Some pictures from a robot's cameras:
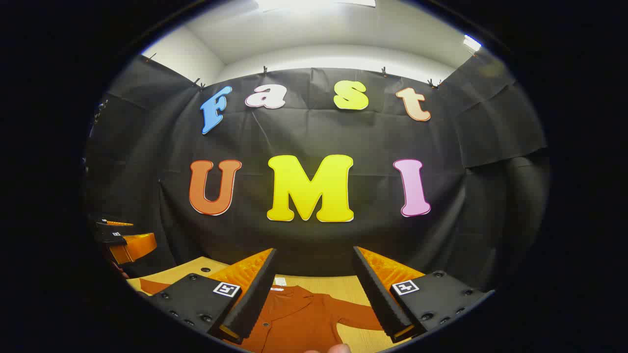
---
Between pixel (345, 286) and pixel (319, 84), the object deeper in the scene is pixel (319, 84).
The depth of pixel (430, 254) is 0.566 meters.
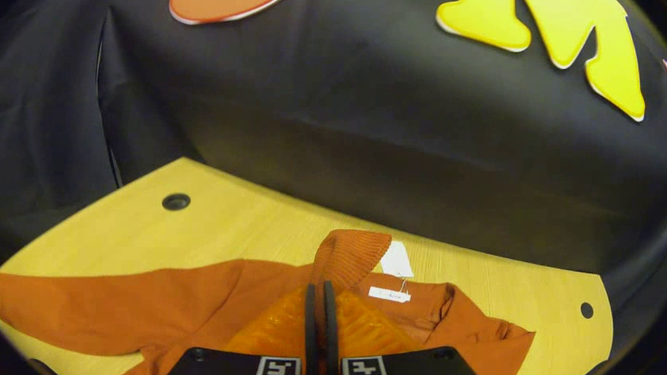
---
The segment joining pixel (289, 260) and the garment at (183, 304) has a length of 0.164 meters.
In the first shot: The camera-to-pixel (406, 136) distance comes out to 0.677 meters.
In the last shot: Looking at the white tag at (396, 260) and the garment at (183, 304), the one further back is the white tag.
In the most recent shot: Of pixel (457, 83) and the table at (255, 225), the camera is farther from the table at (255, 225).
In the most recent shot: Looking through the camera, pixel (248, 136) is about 0.411 meters away.
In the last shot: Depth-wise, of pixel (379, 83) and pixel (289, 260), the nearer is pixel (379, 83).
